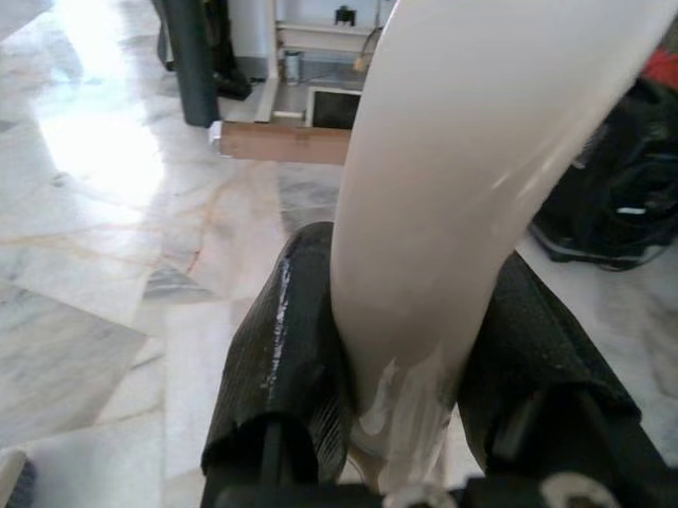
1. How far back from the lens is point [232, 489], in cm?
9 centimeters
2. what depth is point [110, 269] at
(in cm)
101 centimeters
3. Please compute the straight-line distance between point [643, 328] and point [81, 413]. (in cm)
121 centimeters
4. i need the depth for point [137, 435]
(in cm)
77 centimeters
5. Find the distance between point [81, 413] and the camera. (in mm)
796 millimeters
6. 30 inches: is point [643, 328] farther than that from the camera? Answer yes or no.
yes
